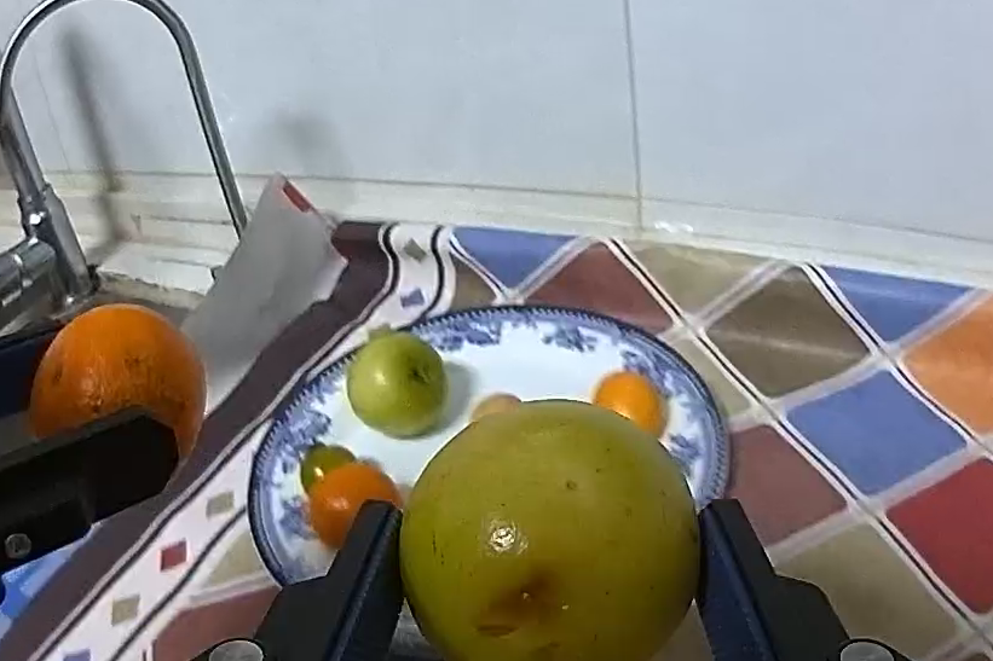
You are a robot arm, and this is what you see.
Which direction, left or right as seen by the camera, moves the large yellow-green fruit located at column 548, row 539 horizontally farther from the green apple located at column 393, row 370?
right
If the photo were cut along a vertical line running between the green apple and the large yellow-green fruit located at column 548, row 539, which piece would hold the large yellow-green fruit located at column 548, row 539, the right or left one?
right
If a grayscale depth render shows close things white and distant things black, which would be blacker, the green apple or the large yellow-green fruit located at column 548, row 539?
the green apple
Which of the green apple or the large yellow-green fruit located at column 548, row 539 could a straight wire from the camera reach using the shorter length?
the large yellow-green fruit
